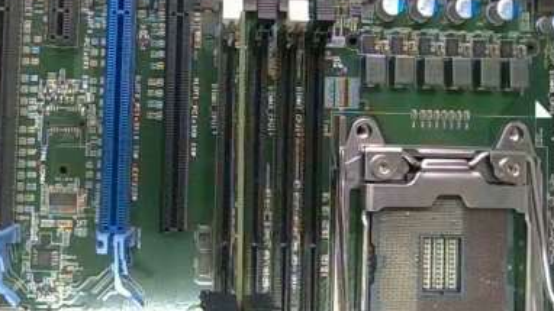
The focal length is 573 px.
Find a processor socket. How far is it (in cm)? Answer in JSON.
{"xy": [444, 252], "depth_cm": 20.4}
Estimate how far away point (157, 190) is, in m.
0.205
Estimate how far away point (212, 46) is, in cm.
20.8
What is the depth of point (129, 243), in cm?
20.0
